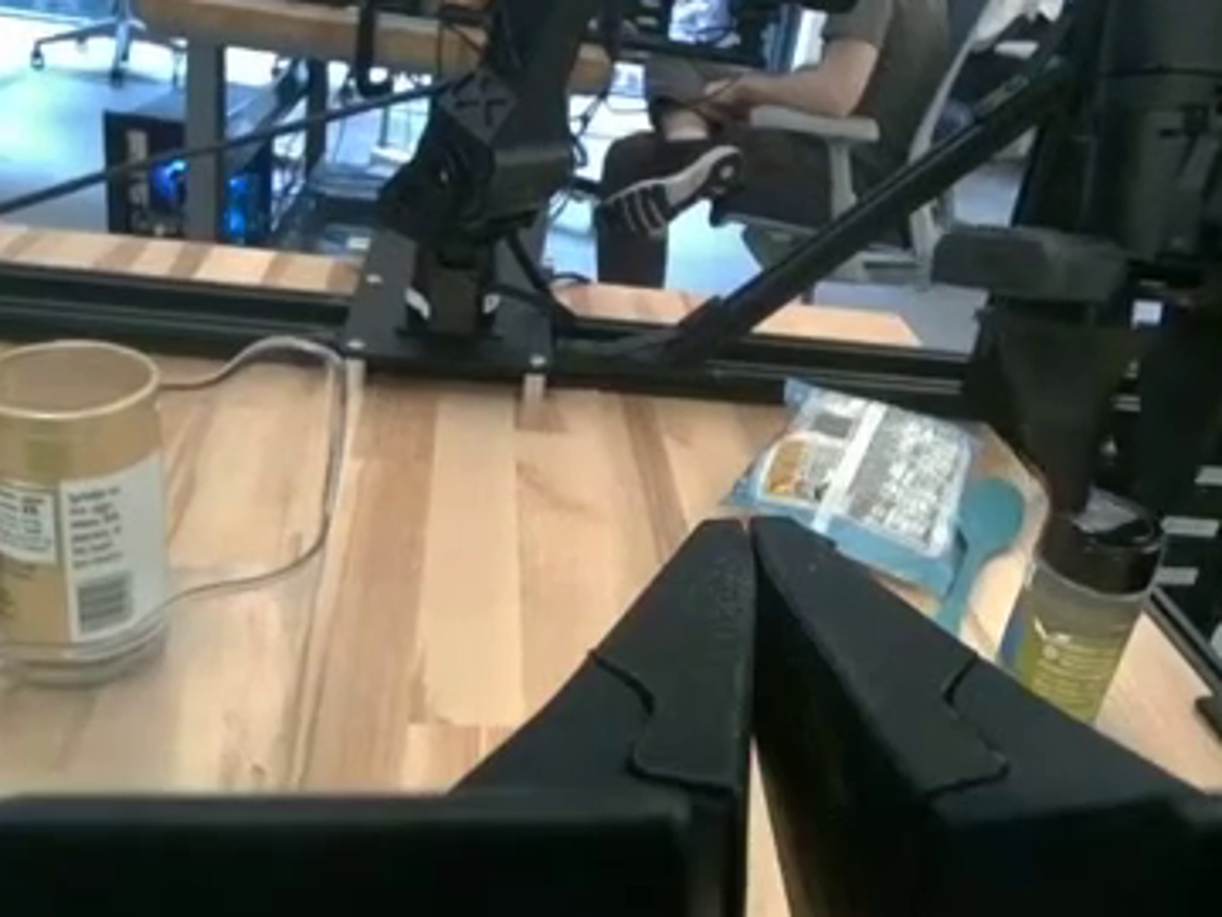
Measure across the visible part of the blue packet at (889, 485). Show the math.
Real size ≈ 9.9 cm
Endpoints: (781, 438), (958, 516)
Apparent size = √((958 - 781)² + (516 - 438)²) = 193 px
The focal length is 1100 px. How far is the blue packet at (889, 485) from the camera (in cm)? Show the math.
Depth = focal length · real size / apparent size = 1100 · 9.9 / 193 = 56.4 cm
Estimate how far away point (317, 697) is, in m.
0.42
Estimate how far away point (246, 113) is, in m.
2.25
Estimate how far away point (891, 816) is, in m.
0.06
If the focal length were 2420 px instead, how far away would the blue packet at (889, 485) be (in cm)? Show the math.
Depth = focal length · real size / apparent size = 2420 · 9.9 / 193 = 124.1 cm
